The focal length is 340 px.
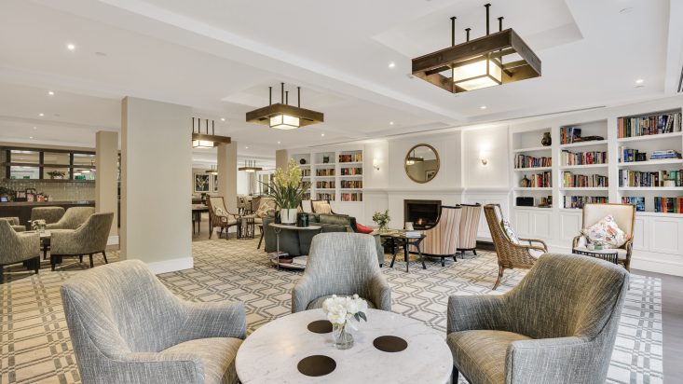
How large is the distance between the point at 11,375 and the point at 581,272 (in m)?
3.70

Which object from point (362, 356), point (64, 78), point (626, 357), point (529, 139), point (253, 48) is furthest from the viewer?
point (529, 139)

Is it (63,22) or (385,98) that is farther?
(385,98)

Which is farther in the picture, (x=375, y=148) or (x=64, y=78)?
(x=375, y=148)

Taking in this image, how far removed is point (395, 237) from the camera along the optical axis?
17.9 feet

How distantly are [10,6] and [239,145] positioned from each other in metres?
8.66

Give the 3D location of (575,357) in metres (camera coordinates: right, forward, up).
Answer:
(1.02, 1.48, -0.72)

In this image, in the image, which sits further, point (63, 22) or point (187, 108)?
point (187, 108)

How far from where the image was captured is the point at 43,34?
3.22 metres

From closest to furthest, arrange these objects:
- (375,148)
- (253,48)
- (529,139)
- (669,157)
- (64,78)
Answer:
1. (253,48)
2. (64,78)
3. (669,157)
4. (529,139)
5. (375,148)

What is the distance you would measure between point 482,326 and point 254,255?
5.19 meters

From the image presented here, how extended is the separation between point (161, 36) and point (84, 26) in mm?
754

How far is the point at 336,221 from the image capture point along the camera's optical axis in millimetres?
5363

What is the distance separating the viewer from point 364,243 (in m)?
2.64

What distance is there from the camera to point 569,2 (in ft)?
8.76

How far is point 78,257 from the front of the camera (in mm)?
6293

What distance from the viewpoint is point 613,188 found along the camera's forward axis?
575 cm

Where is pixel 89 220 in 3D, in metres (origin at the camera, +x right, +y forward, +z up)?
(-3.92, 5.27, -0.44)

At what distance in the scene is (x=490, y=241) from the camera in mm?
7367

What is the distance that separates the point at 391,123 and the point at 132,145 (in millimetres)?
5179

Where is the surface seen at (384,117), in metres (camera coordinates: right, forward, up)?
(0.91, 7.18, 1.57)

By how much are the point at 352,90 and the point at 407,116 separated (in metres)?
2.64

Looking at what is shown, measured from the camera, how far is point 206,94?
17.2 feet
